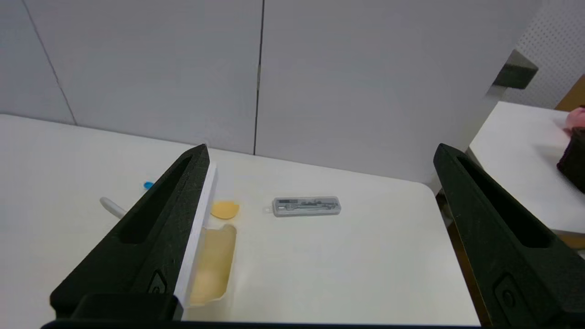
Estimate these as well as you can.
* **lens-to-small grey case at (307, 206) distance:** 22.3 inches.
* **lens-to-spot at (285, 316) distance:** 16.6 inches.
* **lens-to-spot at (519, 49) distance:** 45.0 inches.
* **lens-to-spot at (362, 231) distance:** 21.8 inches.
* **lens-to-spot at (140, 127) distance:** 25.6 inches.
